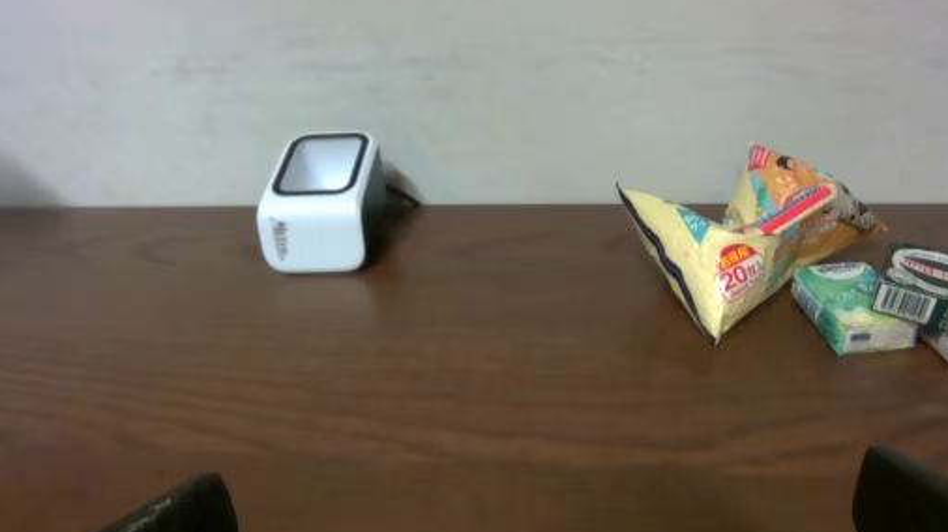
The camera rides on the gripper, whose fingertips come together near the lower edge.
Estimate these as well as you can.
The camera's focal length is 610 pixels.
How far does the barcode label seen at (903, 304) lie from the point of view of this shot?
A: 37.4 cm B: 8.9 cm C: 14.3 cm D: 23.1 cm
A: 37.4 cm
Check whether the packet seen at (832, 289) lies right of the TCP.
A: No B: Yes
B: Yes
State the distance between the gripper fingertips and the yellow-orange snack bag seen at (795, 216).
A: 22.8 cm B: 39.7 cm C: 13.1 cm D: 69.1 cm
B: 39.7 cm
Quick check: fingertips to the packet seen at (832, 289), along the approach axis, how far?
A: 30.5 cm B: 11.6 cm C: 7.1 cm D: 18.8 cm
A: 30.5 cm
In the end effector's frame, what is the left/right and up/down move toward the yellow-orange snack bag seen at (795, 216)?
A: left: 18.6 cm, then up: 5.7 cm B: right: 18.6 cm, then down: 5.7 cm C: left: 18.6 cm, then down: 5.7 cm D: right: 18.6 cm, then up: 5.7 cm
B: right: 18.6 cm, then down: 5.7 cm
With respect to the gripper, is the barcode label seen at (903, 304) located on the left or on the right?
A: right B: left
A: right
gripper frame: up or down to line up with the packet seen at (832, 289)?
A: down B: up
A: down
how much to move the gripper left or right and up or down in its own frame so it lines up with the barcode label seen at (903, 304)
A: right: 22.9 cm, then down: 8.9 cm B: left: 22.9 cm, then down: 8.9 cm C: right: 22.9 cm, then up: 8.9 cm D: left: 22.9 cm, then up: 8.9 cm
A: right: 22.9 cm, then down: 8.9 cm
